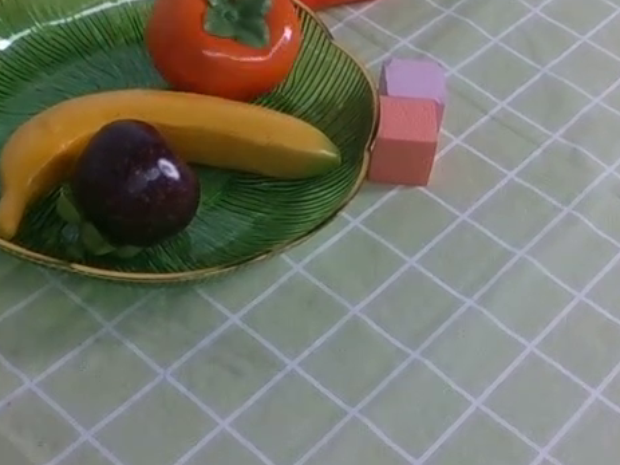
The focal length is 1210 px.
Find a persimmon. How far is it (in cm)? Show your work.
Position in the image: (224, 35)
Opposite edges: (150, 19), (301, 45)
Size in the image = √((301 - 150)² + (45 - 19)²) = 153 px
Real size ≈ 8.5 cm
Depth = focal length × real size / size in the image = 1210 × 8.5 / 153 = 67.2 cm
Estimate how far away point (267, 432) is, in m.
0.565
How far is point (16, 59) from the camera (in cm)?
69.3
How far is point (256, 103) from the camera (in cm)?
70.9
